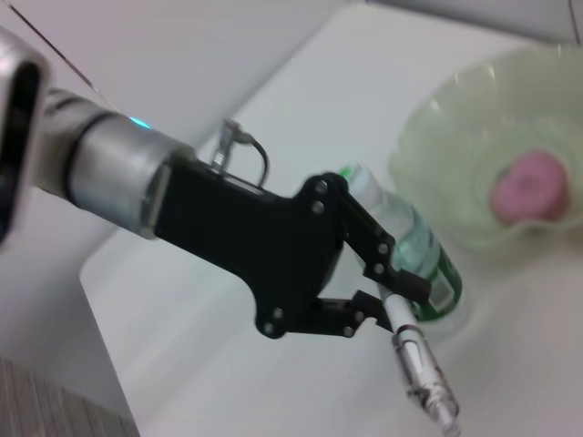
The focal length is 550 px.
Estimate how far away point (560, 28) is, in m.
0.580
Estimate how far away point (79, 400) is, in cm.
186.3
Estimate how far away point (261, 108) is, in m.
0.836
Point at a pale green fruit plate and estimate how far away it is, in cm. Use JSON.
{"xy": [456, 172], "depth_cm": 55.7}
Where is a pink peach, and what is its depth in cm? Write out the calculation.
Location: (536, 186)
Endpoints: (520, 157), (536, 222)
Span in pixels = √((536 − 520)² + (222 − 157)²) = 67 px
Real span ≈ 5.7 cm
Depth = focal length × real span / span in pixels = 550 × 5.7 / 67 = 46.8 cm
